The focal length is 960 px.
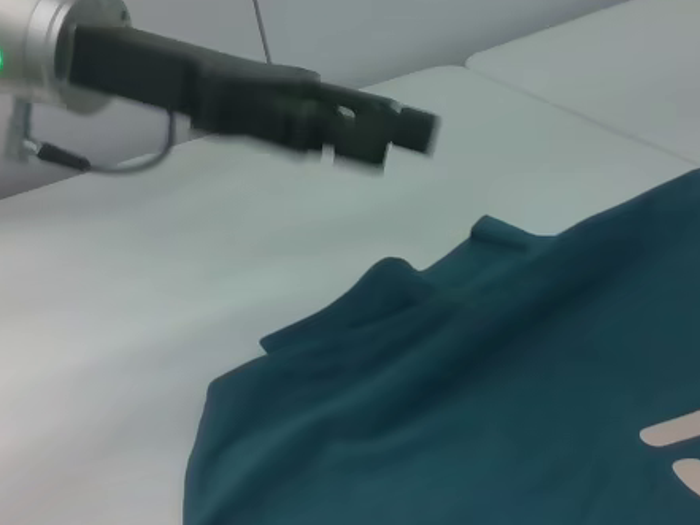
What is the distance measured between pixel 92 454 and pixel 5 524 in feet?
0.164

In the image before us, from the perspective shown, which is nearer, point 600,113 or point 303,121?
point 303,121

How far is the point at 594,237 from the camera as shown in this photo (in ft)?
1.795

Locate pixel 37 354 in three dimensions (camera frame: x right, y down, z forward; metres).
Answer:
(-0.180, 0.053, 0.566)

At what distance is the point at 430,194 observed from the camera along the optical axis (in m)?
0.654

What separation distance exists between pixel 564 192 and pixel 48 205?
40.1 centimetres

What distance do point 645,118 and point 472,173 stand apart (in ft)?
0.456

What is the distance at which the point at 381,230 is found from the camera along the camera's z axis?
620 mm

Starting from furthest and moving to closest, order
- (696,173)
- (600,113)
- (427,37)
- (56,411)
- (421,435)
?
1. (427,37)
2. (600,113)
3. (696,173)
4. (56,411)
5. (421,435)

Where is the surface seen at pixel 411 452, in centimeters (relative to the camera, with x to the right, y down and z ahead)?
(2.7, 8.4, 42.6)

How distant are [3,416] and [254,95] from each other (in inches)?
9.10

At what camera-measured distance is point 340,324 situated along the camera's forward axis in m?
0.523

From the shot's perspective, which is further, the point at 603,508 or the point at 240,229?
the point at 240,229

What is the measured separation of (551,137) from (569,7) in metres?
0.298

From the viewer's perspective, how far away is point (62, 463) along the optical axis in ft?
1.548

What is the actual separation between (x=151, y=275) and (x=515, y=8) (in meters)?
0.480

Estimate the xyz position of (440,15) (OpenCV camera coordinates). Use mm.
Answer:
(84, -231, 890)

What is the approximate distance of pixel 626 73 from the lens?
30.78 inches

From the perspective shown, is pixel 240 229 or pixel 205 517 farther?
pixel 240 229

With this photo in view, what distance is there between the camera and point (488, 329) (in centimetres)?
49.1

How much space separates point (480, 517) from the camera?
385mm

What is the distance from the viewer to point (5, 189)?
0.803 metres

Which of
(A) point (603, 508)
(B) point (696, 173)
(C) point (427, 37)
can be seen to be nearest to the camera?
(A) point (603, 508)
